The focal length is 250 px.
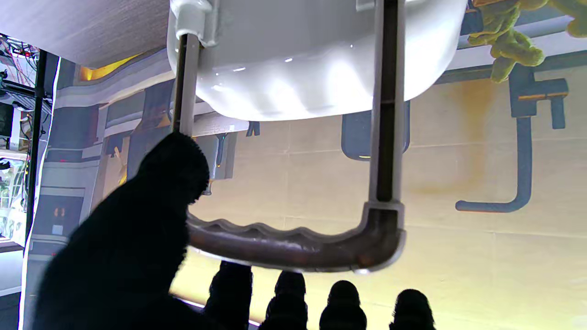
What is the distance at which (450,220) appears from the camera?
0.940 feet

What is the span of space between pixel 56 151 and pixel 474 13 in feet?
3.466

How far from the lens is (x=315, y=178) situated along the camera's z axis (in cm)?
37.1

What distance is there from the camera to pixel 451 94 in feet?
0.992

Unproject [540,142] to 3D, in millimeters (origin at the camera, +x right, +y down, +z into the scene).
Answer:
(271, -37, 261)

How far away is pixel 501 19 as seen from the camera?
11.38 inches

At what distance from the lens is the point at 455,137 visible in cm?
29.3

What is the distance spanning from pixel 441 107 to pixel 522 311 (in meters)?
0.235

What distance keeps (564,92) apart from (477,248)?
186 millimetres

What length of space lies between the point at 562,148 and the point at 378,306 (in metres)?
0.261

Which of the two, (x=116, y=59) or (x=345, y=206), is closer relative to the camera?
(x=345, y=206)

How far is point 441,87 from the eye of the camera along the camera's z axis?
0.308 m

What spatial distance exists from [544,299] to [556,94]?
0.698ft

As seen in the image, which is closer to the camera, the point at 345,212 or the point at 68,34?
the point at 345,212

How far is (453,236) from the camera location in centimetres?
28.3

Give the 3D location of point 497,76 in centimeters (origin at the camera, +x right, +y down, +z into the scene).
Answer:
(24.6, -11.7, 28.5)

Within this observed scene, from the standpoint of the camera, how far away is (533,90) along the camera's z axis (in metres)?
0.269

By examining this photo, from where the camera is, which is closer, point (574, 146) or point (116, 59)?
point (574, 146)

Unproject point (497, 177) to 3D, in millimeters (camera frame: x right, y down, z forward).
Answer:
(235, 0, 272)

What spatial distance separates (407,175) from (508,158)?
0.103 m

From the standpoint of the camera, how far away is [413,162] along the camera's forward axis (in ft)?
1.025
